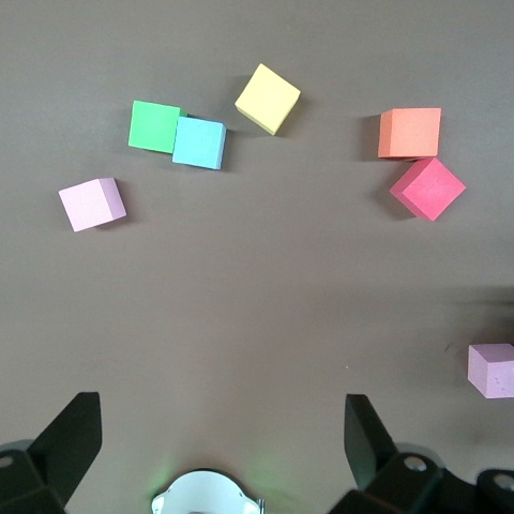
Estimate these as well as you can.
open gripper how much for the pale pink foam cube located at (91, 202)?
[A] 1.5 cm
[B] 7.7 cm
[C] 2.6 cm
[D] 4.5 cm
B
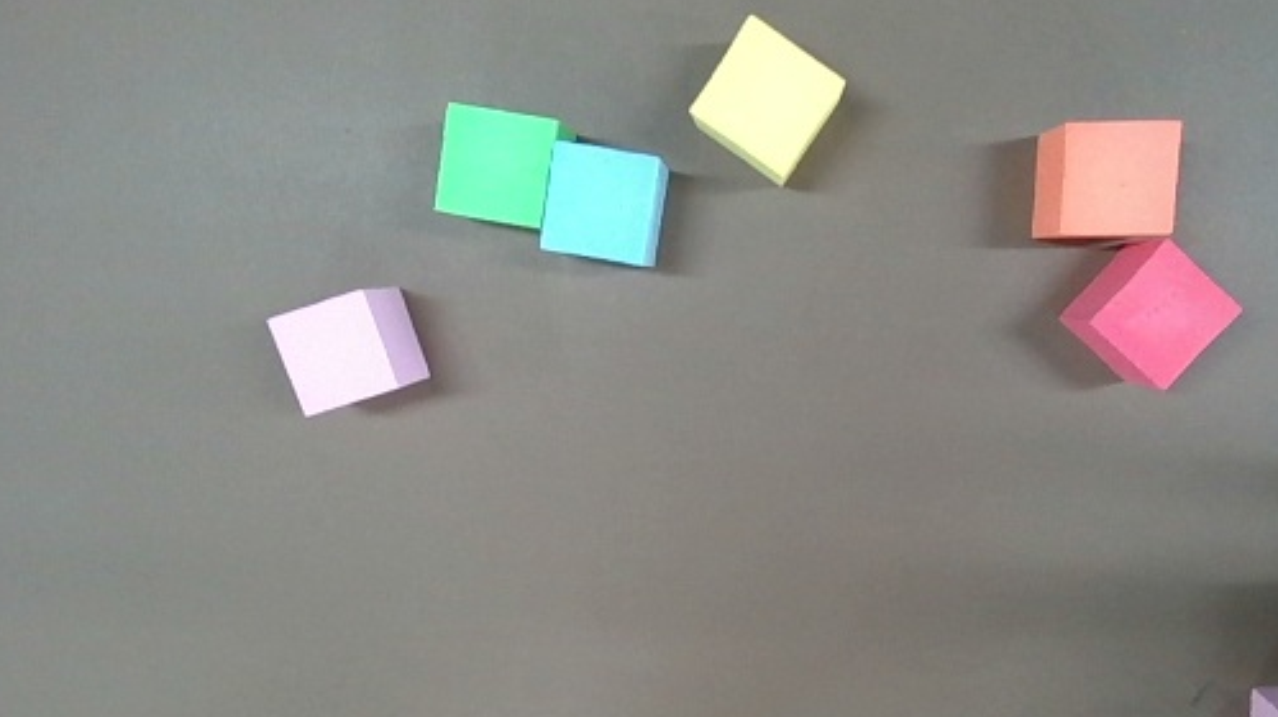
open gripper how much for the red block located at (1151, 311)?
[A] 11.8 cm
[B] 7.2 cm
B
